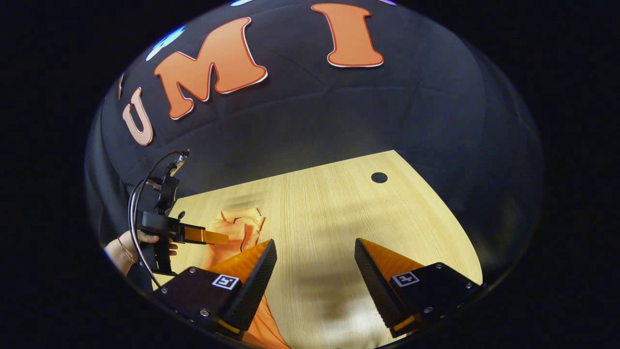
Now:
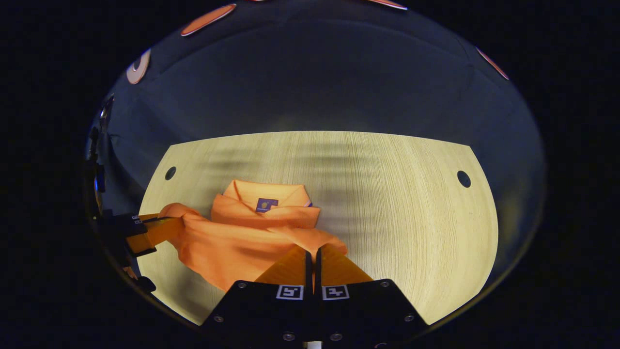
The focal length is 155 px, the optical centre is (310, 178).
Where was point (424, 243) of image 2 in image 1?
[336, 227]
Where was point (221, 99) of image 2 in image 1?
[207, 166]
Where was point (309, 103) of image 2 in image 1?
[252, 162]
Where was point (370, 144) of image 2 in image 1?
[298, 177]
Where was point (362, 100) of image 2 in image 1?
[278, 153]
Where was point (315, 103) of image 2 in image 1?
[255, 161]
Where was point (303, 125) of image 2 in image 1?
[256, 176]
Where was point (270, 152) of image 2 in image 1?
[240, 195]
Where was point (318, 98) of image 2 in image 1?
[255, 158]
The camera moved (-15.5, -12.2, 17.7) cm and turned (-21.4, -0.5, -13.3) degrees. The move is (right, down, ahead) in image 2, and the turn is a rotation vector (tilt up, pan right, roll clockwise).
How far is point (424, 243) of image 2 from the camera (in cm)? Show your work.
Match in image 1: (336, 227)
Lens distortion: too large to triangulate
Depth by eye ≈ 19.9 cm
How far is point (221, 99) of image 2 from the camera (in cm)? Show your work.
Match in image 1: (207, 166)
Lens distortion: too large to triangulate
Depth by eye ≈ 26.2 cm
